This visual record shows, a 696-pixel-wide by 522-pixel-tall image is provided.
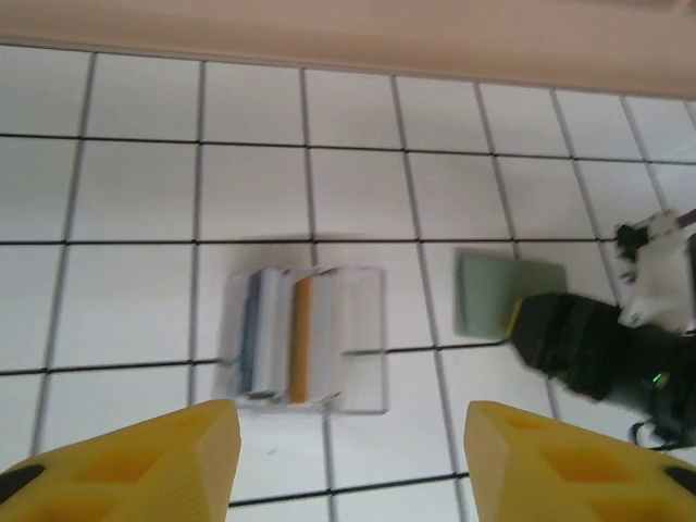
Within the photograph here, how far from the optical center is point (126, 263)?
34.4 cm

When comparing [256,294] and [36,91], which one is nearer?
[256,294]

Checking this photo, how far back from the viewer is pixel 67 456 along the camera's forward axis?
67 millimetres

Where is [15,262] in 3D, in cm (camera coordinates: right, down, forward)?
(-25.5, -0.1, 32.8)

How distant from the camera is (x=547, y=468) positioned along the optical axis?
6.3 centimetres

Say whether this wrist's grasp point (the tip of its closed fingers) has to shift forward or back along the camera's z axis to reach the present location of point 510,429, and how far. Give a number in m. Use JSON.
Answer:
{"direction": "back", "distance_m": 0.018}

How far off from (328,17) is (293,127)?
0.115 m

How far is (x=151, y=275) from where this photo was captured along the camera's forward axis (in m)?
0.345

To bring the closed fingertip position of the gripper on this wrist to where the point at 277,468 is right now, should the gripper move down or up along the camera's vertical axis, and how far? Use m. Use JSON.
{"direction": "down", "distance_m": 0.115}

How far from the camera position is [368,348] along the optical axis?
358mm

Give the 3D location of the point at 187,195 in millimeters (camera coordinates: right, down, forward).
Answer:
(-139, -60, 376)

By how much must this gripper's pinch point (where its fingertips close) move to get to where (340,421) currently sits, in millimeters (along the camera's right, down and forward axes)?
(-5, 88, 240)

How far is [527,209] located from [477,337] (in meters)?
0.154

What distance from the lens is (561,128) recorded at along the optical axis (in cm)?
49.6

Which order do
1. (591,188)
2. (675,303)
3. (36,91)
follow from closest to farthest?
(675,303) < (36,91) < (591,188)

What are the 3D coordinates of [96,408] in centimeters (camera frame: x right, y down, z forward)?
(-17.8, 10.3, 30.5)

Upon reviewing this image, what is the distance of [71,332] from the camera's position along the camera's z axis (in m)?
0.319

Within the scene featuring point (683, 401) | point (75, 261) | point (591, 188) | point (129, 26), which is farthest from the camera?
point (591, 188)

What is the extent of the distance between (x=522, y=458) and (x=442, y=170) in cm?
40.0

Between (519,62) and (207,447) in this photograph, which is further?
(519,62)

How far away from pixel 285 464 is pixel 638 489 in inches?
11.62

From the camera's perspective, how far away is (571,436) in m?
0.072

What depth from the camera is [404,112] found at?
455mm

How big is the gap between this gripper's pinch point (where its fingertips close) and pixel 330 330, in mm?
194

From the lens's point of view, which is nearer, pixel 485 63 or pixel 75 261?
pixel 75 261

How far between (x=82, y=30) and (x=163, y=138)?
0.450ft

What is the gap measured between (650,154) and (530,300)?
32.2 cm
